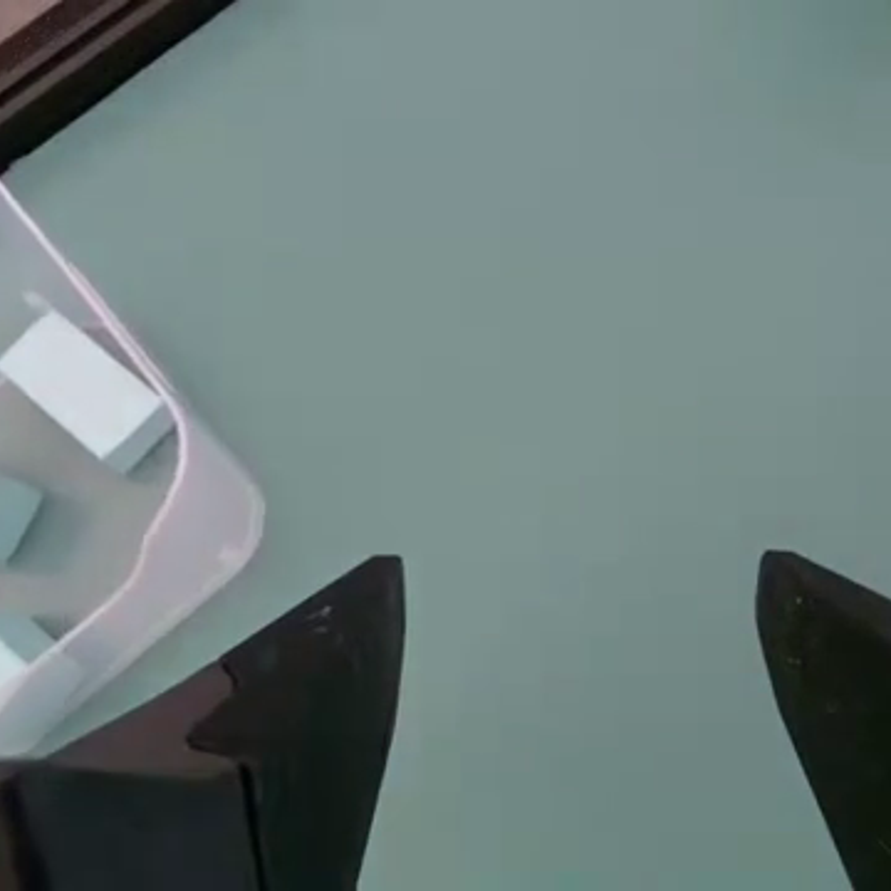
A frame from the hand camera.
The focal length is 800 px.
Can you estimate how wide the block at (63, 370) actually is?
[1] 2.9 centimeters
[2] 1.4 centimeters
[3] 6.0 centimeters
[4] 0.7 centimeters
[1] 2.9 centimeters
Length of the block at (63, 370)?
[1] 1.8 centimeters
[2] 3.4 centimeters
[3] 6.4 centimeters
[3] 6.4 centimeters
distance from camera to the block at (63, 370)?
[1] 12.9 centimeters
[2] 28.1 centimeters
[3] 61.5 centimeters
[2] 28.1 centimeters
